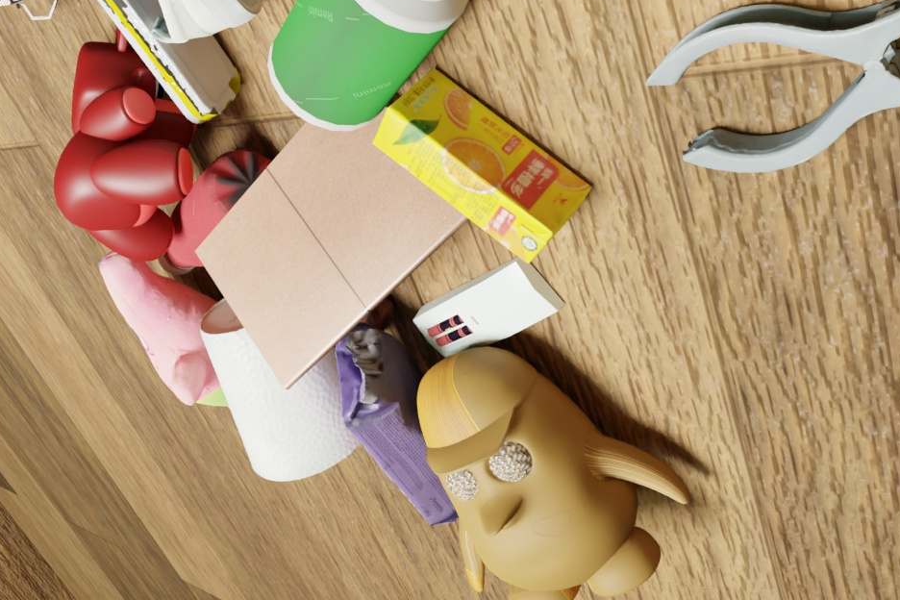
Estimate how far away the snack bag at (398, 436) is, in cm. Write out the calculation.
Opposite edges: (379, 328), (430, 524)
Real size across the view ≈ 17.8 cm
Apparent size = sqrt((430 - 379)^2 + (524 - 328)^2) = 203 px
Focal length ≈ 880 px
Depth = focal length * real size / apparent size = 880 * 17.8 / 203 = 77.2 cm
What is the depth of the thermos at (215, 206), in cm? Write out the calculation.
Opposite edges: (247, 148), (167, 271)
Real size across the view ≈ 13.9 cm
Apparent size = sqrt((247 - 167)^2 + (271 - 148)^2) = 147 px
Depth = focal length * real size / apparent size = 880 * 13.9 / 147 = 83.2 cm
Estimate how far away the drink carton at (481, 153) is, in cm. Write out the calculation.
Opposite edges: (396, 100), (562, 226)
Real size across the view ≈ 13.9 cm
Apparent size = sqrt((562 - 396)^2 + (226 - 100)^2) = 208 px
Depth = focal length * real size / apparent size = 880 * 13.9 / 208 = 58.8 cm
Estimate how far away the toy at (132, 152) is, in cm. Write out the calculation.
Opposite edges: (142, 62), (105, 247)
Real size across the view ≈ 16.5 cm
Apparent size = sqrt((142 - 105)^2 + (247 - 62)^2) = 189 px
Depth = focal length * real size / apparent size = 880 * 16.5 / 189 = 76.8 cm
